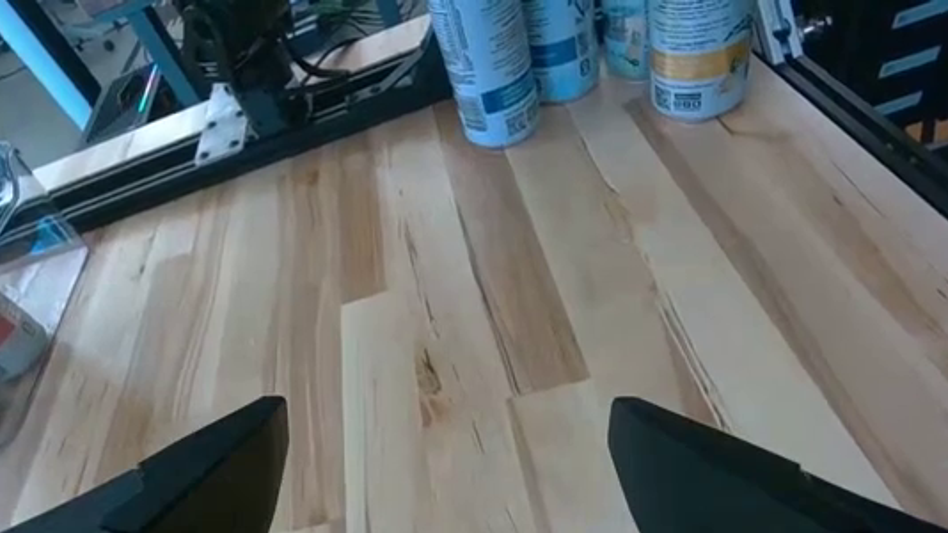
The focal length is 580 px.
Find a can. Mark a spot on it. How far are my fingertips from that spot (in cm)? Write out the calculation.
Where the fingertips would meet: at (458, 425), depth ≈ 11.0 cm
Can: at (505, 82), depth ≈ 39.2 cm
Forward = object depth - fingertip depth = 39.2 - 11.0 = 28.2 cm
Right of the fingertips ≈ 5.8 cm
Down from the fingertips ≈ -18.4 cm
Distance = √(forward² + right² + down²) = √(28.2² + 5.8² + (-18.4)²) = 34.2 cm
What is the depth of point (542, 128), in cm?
42.7
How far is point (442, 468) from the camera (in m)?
0.282
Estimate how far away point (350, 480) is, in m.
0.294
